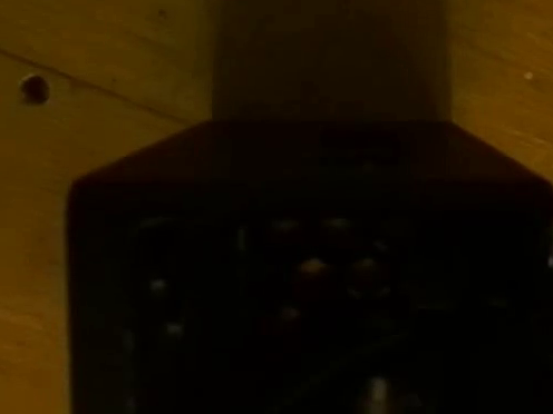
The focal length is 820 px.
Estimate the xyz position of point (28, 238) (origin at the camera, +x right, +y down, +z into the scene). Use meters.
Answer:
(-0.078, 0.010, 0.272)

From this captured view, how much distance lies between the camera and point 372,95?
0.842 ft

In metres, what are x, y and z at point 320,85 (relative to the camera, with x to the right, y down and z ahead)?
(0.014, -0.039, 0.257)

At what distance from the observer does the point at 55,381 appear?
0.28 m

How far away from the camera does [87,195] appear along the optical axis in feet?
0.44

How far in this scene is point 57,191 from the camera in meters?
0.27

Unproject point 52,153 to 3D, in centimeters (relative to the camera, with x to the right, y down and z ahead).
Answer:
(-7.0, -1.8, 26.6)

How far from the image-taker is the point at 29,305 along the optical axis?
276 mm

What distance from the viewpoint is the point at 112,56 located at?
0.26m

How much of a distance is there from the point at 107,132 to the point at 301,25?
0.07 metres

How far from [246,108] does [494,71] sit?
80mm

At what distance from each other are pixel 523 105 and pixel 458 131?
3.0 cm

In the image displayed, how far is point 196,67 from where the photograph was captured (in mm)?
258

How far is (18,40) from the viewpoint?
0.26 metres

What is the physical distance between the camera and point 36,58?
26.0 cm
